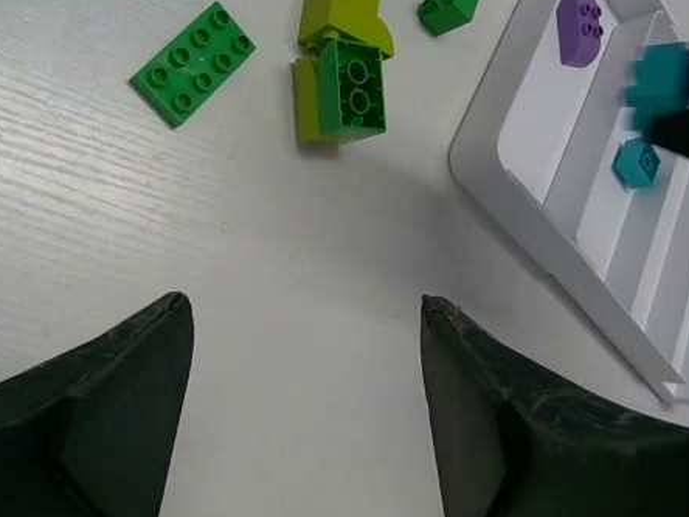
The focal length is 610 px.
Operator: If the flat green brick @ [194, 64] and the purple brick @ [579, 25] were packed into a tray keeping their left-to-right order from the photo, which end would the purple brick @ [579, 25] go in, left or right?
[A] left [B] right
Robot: B
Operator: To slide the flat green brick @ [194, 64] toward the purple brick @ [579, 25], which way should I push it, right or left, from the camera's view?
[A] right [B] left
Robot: A
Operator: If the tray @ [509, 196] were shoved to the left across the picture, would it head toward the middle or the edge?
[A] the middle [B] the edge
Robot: A
